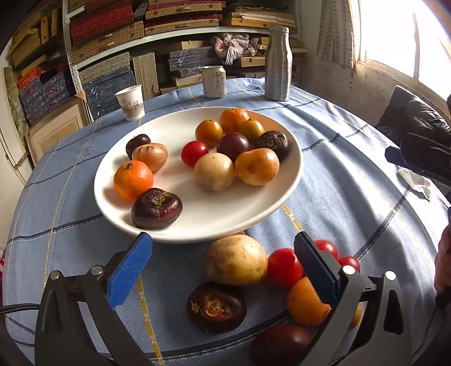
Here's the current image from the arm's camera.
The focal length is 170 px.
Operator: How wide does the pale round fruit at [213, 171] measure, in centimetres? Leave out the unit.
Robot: 4.0
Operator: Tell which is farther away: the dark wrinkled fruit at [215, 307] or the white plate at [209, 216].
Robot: white plate
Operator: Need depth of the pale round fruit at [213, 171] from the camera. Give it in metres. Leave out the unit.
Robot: 0.165
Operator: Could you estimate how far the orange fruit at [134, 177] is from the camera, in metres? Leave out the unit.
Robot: 0.156
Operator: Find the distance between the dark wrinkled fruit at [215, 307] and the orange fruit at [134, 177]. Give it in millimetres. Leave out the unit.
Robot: 137
